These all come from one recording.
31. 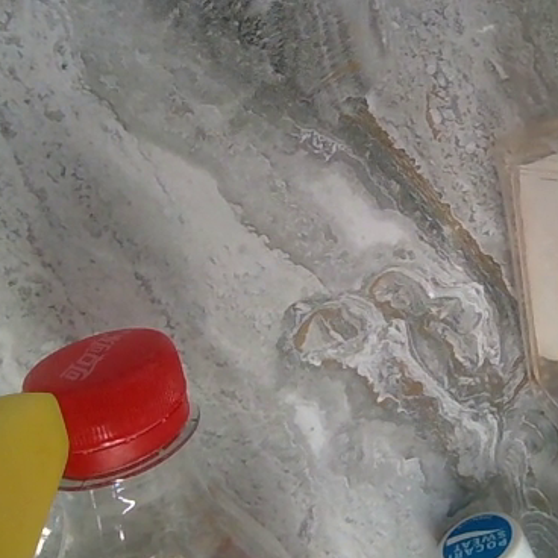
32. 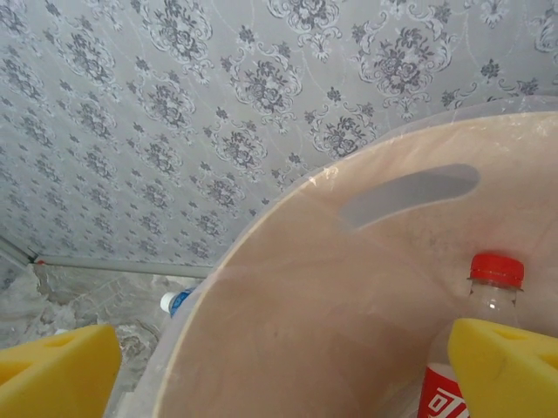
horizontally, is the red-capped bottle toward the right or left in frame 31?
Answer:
left
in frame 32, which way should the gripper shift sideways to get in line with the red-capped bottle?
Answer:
right
